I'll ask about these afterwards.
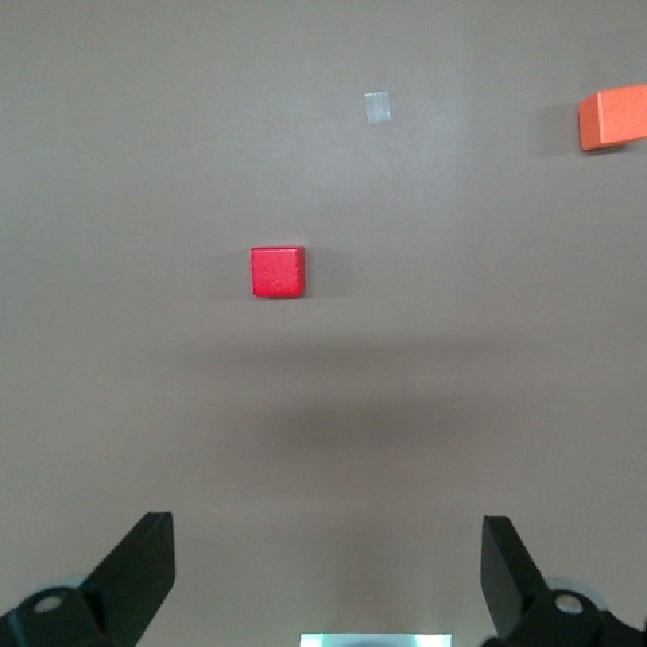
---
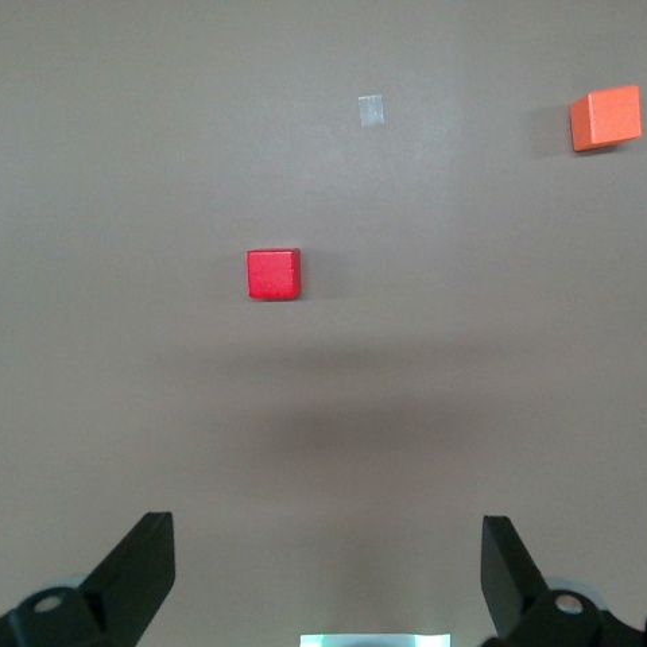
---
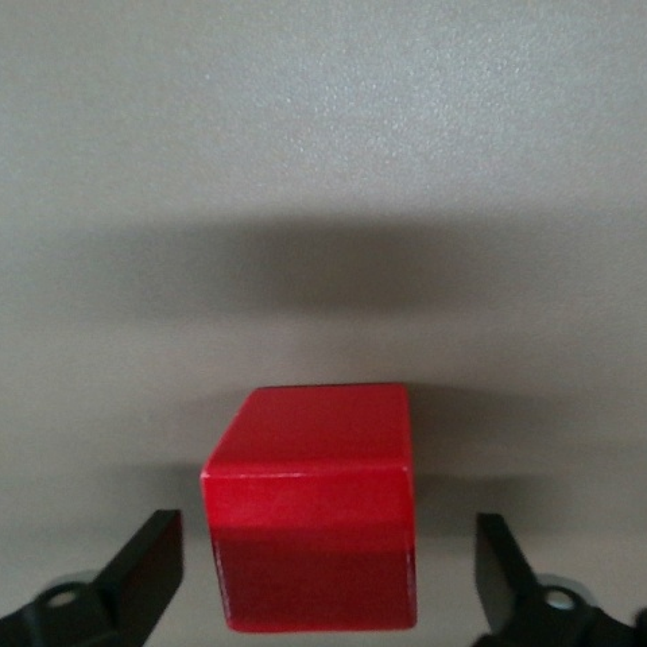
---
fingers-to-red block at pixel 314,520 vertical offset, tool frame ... 2 centimetres up
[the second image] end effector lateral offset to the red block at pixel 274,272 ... 8 centimetres left
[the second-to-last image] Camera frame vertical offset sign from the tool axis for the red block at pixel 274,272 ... up
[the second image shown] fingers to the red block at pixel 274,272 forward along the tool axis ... 38 centimetres
